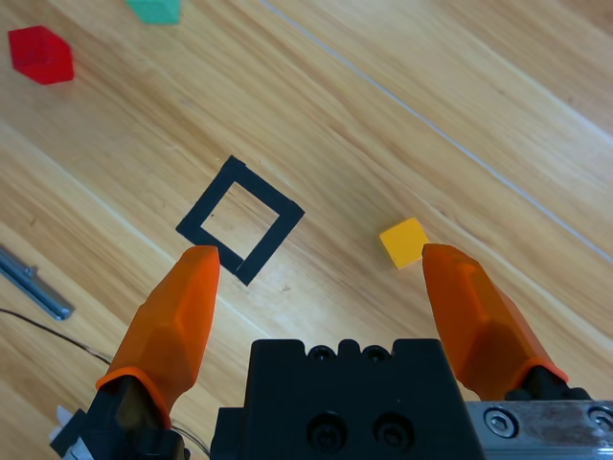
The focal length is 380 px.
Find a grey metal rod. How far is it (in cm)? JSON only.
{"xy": [34, 283], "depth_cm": 41.0}
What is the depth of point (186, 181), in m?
0.413
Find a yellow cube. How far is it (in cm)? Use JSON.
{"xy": [403, 241], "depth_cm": 35.8}
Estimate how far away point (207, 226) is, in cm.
41.2
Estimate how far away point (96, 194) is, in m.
0.420
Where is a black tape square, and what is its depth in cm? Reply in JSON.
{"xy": [267, 187], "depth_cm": 40.8}
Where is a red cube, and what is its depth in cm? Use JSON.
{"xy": [40, 55], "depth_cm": 38.3}
